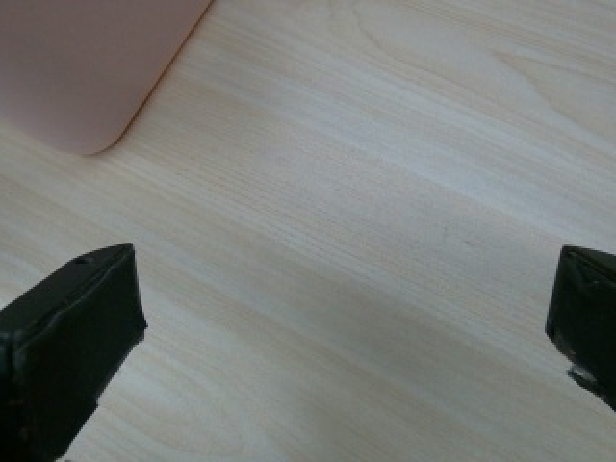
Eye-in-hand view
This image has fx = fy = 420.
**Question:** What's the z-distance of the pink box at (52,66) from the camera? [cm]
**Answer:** Its depth is about 14.7 cm.

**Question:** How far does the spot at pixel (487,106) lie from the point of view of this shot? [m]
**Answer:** The spot at pixel (487,106) sits about 0.181 m away.

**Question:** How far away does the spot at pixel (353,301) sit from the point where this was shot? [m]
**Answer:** Close to 0.166 m.

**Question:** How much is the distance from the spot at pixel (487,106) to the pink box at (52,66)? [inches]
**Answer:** Close to 6.8 in.

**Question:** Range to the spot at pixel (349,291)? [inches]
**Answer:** Maybe 6.6 in.

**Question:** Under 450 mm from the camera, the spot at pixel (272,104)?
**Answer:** yes

